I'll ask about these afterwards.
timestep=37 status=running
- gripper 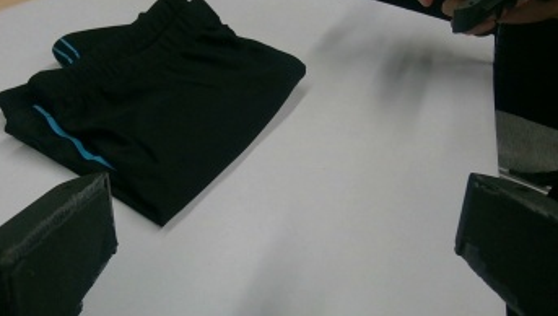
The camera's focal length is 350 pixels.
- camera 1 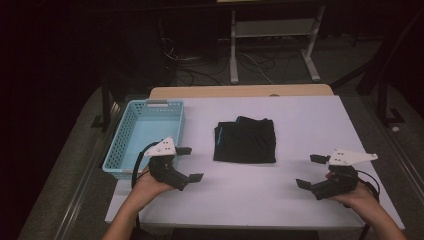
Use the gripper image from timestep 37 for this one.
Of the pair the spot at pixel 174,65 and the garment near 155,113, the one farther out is the spot at pixel 174,65.
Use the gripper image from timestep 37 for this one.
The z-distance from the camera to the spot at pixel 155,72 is 29.3 centimetres.
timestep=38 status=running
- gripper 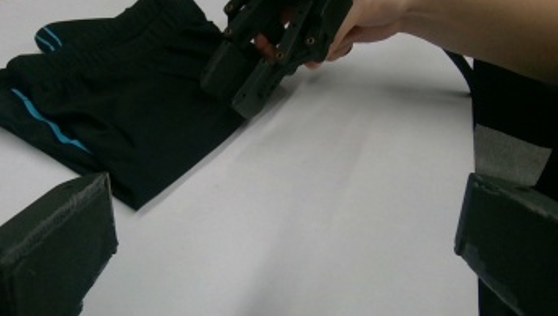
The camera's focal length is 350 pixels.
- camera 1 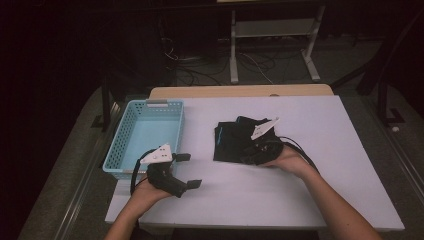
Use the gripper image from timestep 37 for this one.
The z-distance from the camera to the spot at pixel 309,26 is 45.2 centimetres.
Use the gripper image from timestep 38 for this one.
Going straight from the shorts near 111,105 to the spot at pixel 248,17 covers 12.0 centimetres.
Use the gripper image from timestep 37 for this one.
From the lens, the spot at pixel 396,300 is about 20.8 centimetres away.
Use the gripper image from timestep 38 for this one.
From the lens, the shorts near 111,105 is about 25.0 centimetres away.
